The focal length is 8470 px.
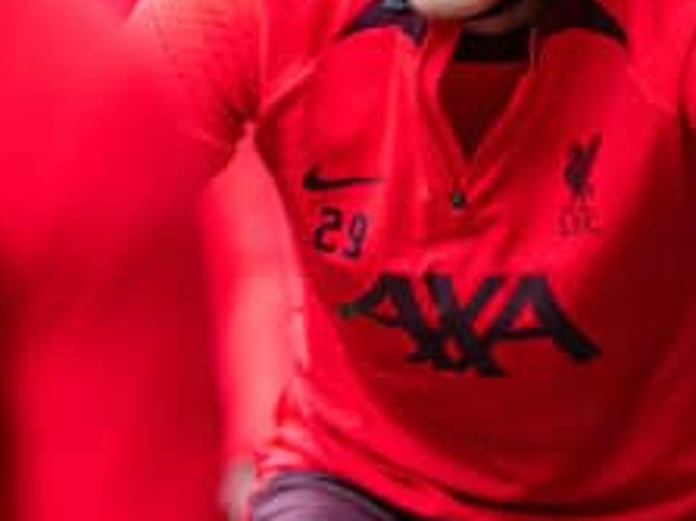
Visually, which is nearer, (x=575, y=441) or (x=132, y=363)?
(x=132, y=363)

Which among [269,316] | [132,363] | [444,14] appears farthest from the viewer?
[269,316]

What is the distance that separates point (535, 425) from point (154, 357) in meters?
5.06

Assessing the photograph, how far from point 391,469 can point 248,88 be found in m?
0.69

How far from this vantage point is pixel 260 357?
43.2 feet

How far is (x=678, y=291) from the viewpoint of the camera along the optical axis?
1177cm

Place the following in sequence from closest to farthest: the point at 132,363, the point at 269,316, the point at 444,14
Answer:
the point at 132,363 → the point at 444,14 → the point at 269,316

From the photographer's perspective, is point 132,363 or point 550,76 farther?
point 550,76

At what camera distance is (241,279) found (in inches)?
543

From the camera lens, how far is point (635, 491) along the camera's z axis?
1198 cm

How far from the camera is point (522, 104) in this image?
11.6 m

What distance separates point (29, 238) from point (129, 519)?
0.82 feet

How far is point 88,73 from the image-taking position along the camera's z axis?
266 inches

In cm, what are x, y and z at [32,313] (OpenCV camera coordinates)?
(-25, 4, 672)

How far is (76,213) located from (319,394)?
566 cm

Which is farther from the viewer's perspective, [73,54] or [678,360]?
[678,360]

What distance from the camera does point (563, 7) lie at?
38.3 feet

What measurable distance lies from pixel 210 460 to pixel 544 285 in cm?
461

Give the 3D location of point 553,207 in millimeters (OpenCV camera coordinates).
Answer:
(281, -72, 11552)

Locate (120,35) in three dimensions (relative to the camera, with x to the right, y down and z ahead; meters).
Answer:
(-0.19, -0.18, 6.93)

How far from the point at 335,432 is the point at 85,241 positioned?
556cm

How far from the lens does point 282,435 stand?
12498 mm

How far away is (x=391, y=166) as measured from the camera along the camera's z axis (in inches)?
455
